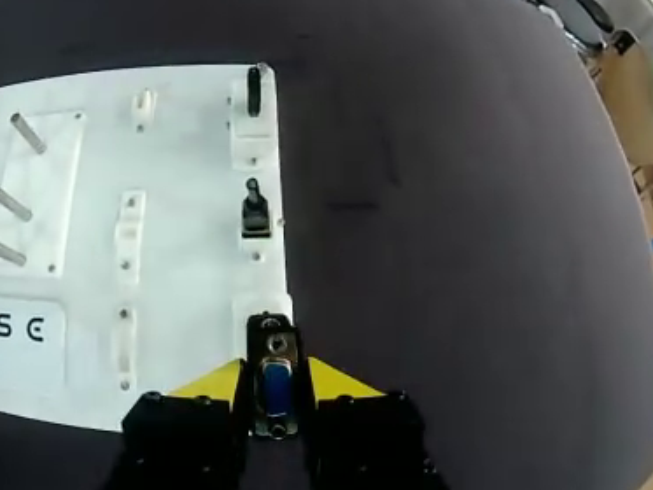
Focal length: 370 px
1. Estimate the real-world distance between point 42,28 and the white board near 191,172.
Roughly 9.7 in in a straight line.
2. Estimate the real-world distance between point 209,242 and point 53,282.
Roughly 4.1 in in a straight line.
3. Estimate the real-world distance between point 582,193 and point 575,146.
Roughly 2.3 in in a straight line.
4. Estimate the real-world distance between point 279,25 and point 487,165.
Roughly 8.5 in in a straight line.
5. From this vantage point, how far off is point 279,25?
Around 11.1 in.
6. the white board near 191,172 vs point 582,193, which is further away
The more distant is point 582,193.
